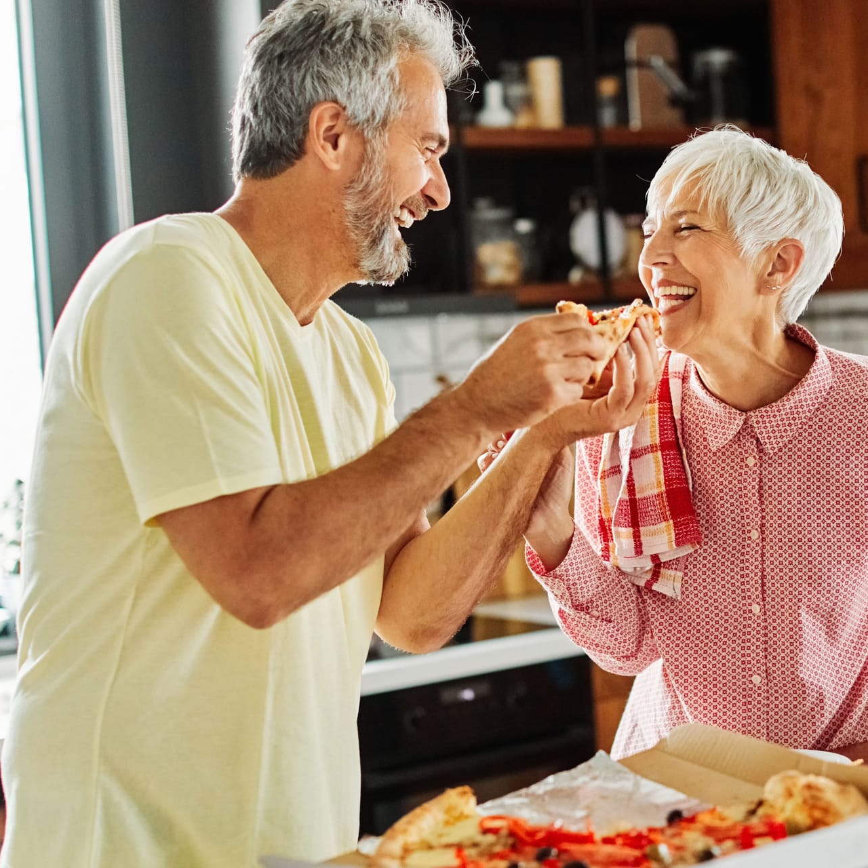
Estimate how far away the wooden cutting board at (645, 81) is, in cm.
393.4
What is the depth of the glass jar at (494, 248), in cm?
366.0
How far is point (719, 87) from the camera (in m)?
4.008
